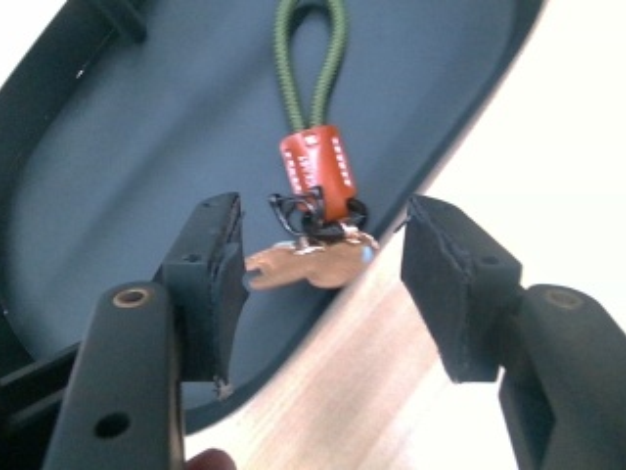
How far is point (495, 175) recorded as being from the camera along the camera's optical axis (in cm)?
18.6

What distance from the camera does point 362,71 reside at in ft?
0.619

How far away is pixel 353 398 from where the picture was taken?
18.6 cm

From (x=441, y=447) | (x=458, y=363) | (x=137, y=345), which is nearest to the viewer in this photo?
(x=137, y=345)

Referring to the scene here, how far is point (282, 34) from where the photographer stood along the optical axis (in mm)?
186

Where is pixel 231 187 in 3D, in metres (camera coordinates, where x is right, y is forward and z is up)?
(-0.037, 0.189, 0.021)

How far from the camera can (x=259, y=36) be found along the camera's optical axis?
0.623 ft

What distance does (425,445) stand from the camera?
18.5cm

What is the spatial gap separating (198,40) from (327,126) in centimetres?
7.3

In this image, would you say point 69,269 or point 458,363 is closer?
point 458,363

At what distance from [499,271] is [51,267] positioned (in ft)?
0.625

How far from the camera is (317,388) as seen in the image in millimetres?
186

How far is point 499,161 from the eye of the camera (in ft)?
0.609

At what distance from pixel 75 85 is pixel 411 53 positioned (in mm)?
152

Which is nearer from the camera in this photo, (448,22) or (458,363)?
(458,363)

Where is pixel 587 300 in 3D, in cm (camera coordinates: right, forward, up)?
(4.7, 7.4, -1.1)

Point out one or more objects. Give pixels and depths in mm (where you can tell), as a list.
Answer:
- dark oval tray [79, 177]: 190 mm
- green cord [310, 61]
- tan key [304, 267]: 155 mm
- red tag [319, 169]: 176 mm

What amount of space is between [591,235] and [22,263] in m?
0.253
